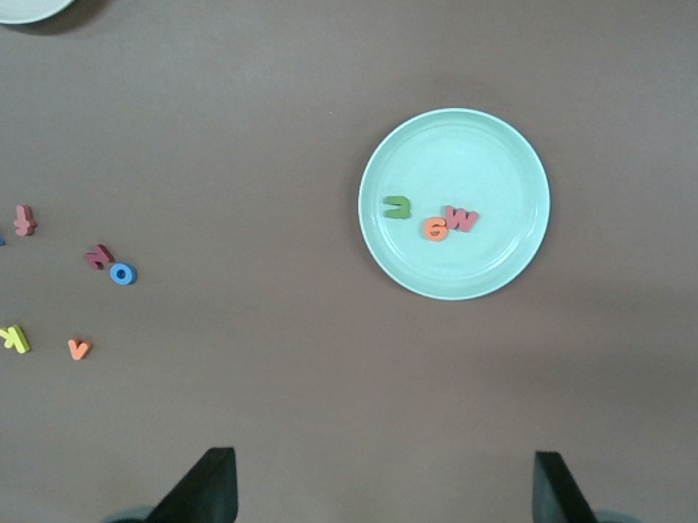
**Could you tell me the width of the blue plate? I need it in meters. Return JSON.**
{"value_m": 0.199}

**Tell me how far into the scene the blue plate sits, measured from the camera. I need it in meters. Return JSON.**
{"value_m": 0.537}

